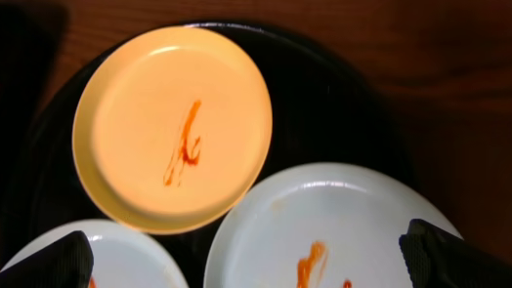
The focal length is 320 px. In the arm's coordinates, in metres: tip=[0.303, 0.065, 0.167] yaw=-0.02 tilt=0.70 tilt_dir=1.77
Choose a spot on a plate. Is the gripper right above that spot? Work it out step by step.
Plate: pixel (140, 284)
Where the gripper would land: (276, 231)
Error right in the image ≈ -0.113 m
Error up in the image ≈ -0.044 m
Image right, in the arm's axes = (cos(yaw), sin(yaw)) = (cos(-0.02), sin(-0.02)) = (1.000, -0.020)
Image up, in the arm's axes = (-sin(yaw), cos(yaw)) = (0.020, 1.000)
Move = error right × image right + error up × image up = -0.113 × (1.000, -0.020) + (-0.044) × (0.020, 1.000) = (-0.114, -0.042) m
Goal = tip + move = (0.303, 0.065) + (-0.114, -0.042) = (0.189, 0.023) m
Length of the move = √((-0.114)² + (-0.042)²) = 0.121 m
Lined up (within 0.02 m)? 0.121 ≥ 0.02, so no
